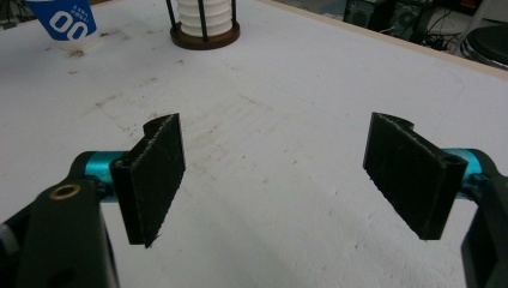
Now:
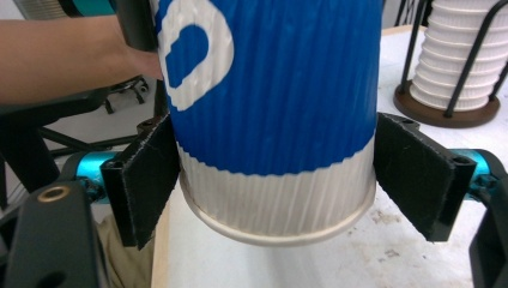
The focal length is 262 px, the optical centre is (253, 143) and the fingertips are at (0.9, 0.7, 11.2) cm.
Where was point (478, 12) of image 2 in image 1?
out of view
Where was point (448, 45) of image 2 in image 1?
out of view
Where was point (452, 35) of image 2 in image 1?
out of view
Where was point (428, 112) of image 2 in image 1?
[193, 40]
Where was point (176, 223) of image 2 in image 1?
out of view
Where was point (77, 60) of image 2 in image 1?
out of view
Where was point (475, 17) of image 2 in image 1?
out of view
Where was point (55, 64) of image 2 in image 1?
out of view
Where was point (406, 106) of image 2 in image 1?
[178, 39]
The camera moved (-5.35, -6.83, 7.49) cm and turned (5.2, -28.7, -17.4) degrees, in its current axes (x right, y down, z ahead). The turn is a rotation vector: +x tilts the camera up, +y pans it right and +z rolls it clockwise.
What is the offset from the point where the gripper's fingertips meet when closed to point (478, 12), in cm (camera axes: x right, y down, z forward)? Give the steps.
In image 1: out of view, so can't triangulate
Depth by eye ≈ 23.1 cm
Right of the camera ≈ 20.0 cm
Down from the camera ≈ -11.7 cm
From the fingertips = (right, down, depth) − fingertips = (20.0, -11.7, 23.1) − (0.9, 0.7, 11.2) = (19.1, -12.4, 11.9) cm
Between the fingers? no
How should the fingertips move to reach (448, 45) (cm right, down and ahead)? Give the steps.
In image 1: out of view, so can't triangulate
Depth by eye ≈ 25.7 cm
Right of the camera ≈ 19.4 cm
Down from the camera ≈ -9.8 cm
From the fingertips = (right, down, depth) − fingertips = (19.4, -9.8, 25.7) − (0.9, 0.7, 11.2) = (18.5, -10.5, 14.5) cm
Between the fingers? no
